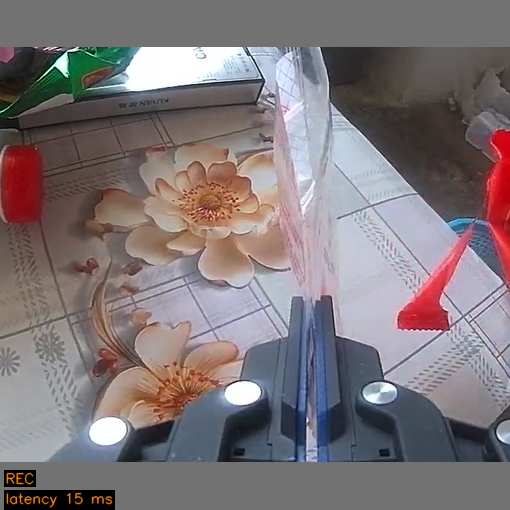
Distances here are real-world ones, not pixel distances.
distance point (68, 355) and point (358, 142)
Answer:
25.9 centimetres
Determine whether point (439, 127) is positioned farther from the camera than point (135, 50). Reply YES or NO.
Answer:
YES
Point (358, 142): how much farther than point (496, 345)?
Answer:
9.4 centimetres
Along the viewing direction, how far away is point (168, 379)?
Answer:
19.2 centimetres
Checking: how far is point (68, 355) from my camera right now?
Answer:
18.7 centimetres
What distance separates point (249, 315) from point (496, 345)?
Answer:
15.3 centimetres
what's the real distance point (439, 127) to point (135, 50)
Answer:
127.8 centimetres
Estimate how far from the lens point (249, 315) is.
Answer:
22.0 centimetres
